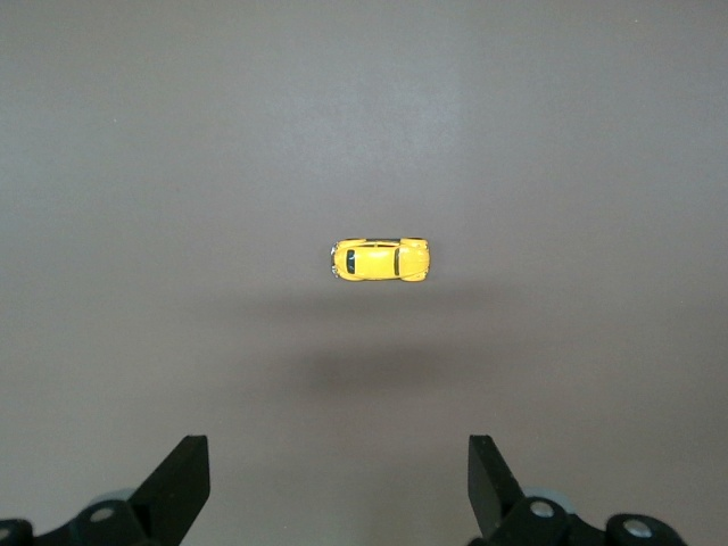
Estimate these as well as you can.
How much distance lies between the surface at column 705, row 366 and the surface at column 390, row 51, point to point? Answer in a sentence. The distance of the surface at column 705, row 366 from the surface at column 390, row 51 is about 0.519 m.
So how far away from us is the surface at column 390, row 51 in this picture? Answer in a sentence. The camera sees the surface at column 390, row 51 at a depth of 0.472 m.
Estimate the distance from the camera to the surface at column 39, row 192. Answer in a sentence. The surface at column 39, row 192 appears at a camera distance of 0.502 m.
